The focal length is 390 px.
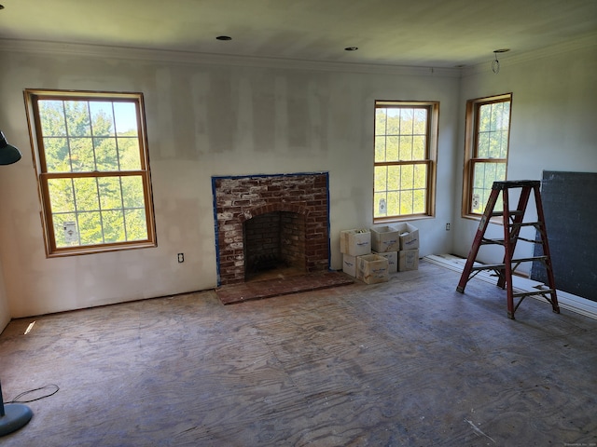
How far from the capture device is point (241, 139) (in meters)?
4.86

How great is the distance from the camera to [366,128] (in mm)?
5512

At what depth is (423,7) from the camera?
10.3ft

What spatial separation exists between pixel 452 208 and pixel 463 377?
12.6ft

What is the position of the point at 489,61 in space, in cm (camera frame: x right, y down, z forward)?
(262, -222, 533)

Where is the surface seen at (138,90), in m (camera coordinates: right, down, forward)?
(-1.79, -1.49, 4.35)

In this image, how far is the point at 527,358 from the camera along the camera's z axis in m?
3.20

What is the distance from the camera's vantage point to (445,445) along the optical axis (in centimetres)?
231

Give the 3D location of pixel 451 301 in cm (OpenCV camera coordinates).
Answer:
(176, 90, 448)

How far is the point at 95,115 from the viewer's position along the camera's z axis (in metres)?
4.33

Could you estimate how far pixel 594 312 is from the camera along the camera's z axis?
3.97 metres

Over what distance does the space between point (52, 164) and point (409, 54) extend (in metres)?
4.36

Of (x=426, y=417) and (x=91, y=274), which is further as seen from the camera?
(x=91, y=274)

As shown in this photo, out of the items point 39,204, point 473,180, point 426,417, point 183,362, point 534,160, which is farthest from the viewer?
point 473,180

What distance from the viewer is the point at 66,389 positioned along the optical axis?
2953 mm

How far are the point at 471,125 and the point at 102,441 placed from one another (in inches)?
234

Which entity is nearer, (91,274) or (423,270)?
(91,274)

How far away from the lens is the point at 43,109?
4.15m

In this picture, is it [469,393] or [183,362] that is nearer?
[469,393]

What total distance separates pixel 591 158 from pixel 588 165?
0.26ft

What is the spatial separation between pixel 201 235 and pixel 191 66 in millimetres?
2003

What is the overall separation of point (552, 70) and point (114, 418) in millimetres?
5635

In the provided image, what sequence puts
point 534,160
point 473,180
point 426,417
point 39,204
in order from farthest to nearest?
point 473,180
point 534,160
point 39,204
point 426,417
